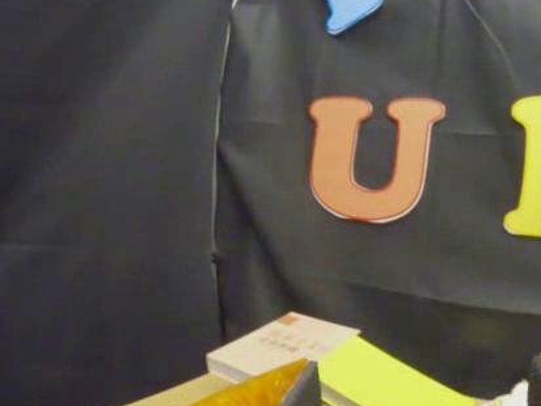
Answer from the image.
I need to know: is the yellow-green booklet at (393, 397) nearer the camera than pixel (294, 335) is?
Yes.
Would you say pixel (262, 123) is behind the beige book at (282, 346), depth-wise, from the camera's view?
Yes.
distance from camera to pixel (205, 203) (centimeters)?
About 116.7 cm.
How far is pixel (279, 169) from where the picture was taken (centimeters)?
About 103.5 cm.
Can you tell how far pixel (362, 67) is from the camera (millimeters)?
About 870 mm.
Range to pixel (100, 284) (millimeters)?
About 963 mm.
